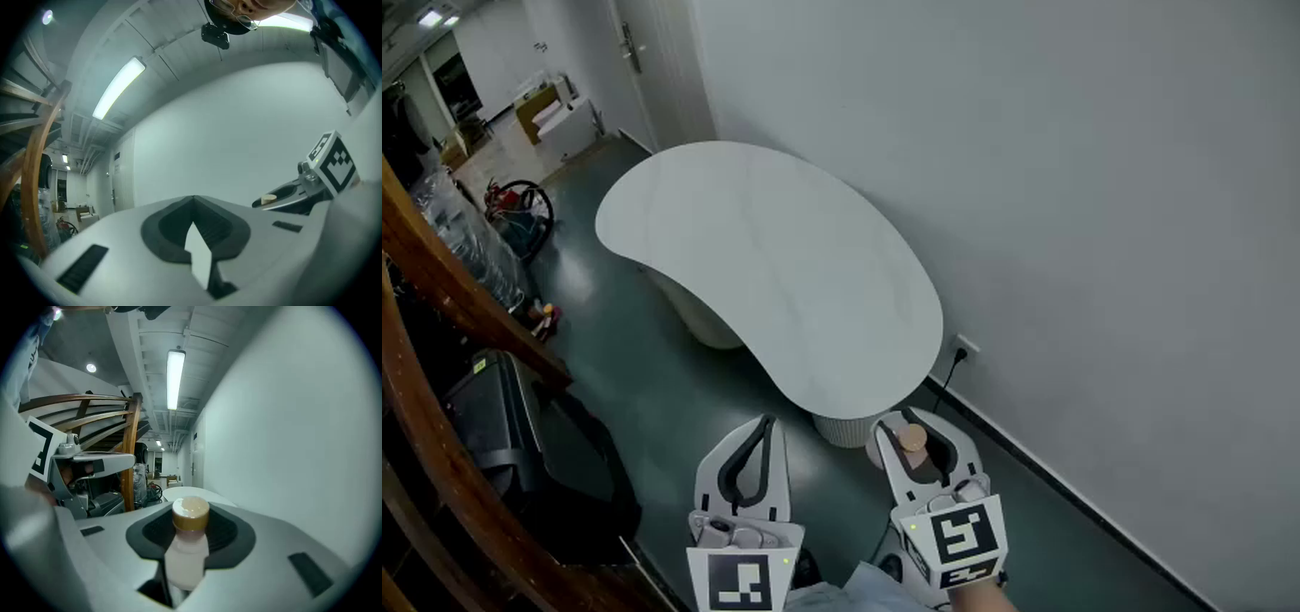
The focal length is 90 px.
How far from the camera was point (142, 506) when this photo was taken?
1322 mm
